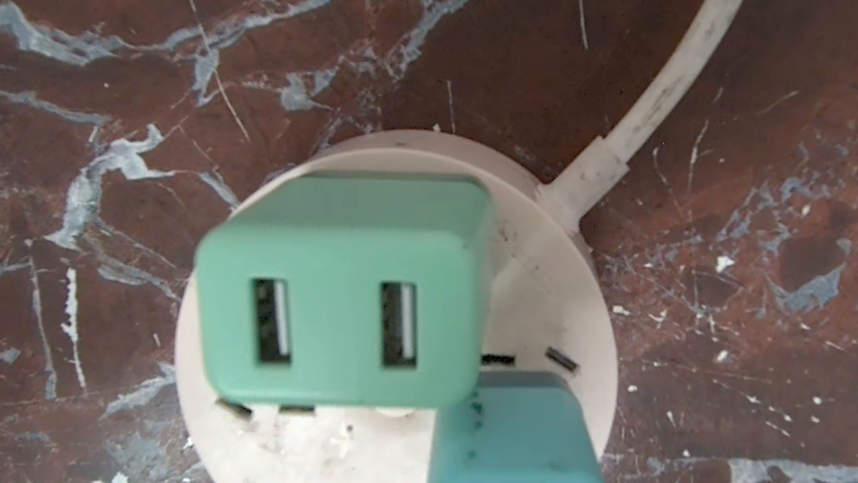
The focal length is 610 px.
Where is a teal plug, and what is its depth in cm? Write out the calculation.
Pixel: (341, 277)
Edges: (196, 288), (488, 292)
Apparent size = √((488 − 196)² + (292 − 288)²) = 292 px
True size ≈ 4.1 cm
Distance from the camera = focal length × true size ÷ apparent size = 610 × 4.1 ÷ 292 = 8.6 cm
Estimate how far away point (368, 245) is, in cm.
8.4
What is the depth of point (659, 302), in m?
0.164
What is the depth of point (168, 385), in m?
0.171
